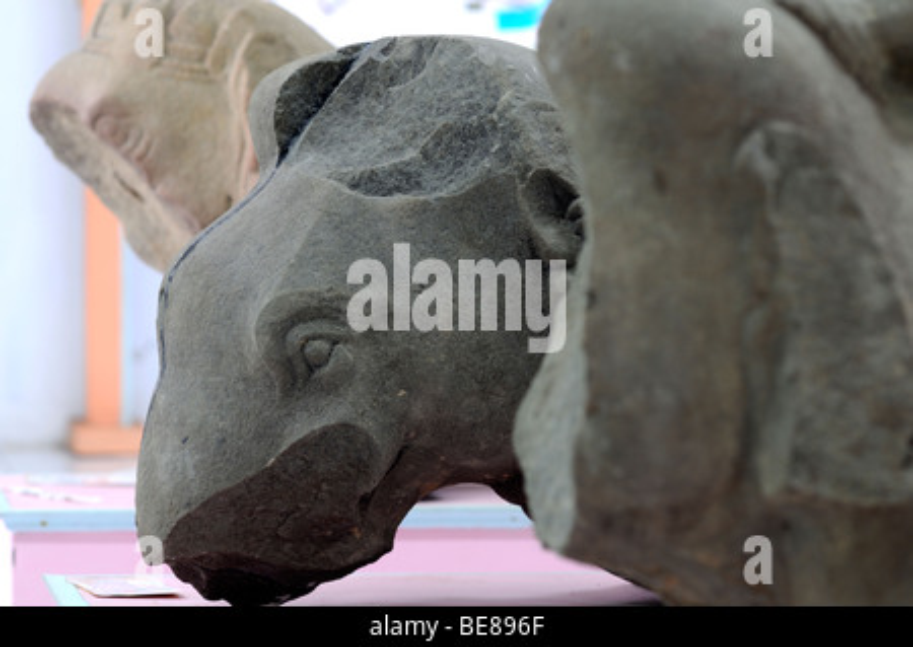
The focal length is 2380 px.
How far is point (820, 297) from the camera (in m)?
1.556
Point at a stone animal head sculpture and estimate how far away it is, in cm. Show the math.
Location: (287, 341)
Endpoints: (214, 597), (481, 41)
Span in the image = sqrt((481 - 214)^2 + (597 - 41)^2) = 617 px
Actual span ≈ 52.0 cm
Distance from the camera = focal length * actual span / span in the image = 2380 * 52.0 / 617 = 200.6 cm
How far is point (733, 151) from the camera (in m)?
1.568
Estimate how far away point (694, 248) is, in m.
1.567
